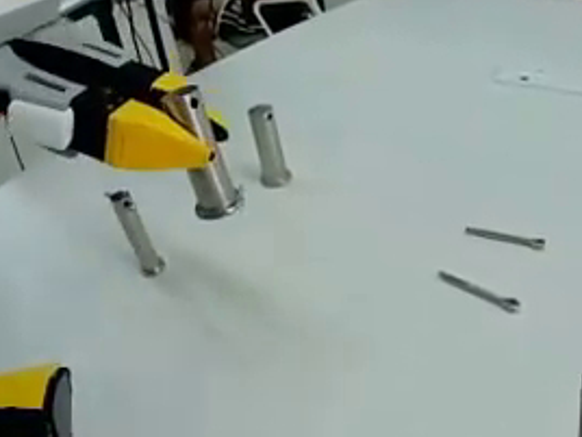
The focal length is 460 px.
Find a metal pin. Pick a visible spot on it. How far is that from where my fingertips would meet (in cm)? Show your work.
Where the fingertips would meet: pixel (317, 383), depth ~ 12.5 cm
Metal pin: pixel (276, 175), depth ~ 37.0 cm
Ahead = object depth - fingertip depth = 37.0 - 12.5 = 24.5 cm
Right of the fingertips ~ -2.5 cm
Down from the fingertips ~ -6.0 cm
Straight-line distance = sqrt(ahead**2 + right**2 + down**2) = sqrt(24.5**2 + (-2.5)**2 + (-6.0)**2) = 25.3 cm
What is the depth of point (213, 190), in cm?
21.7
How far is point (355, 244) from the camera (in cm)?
29.6
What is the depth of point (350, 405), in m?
0.195
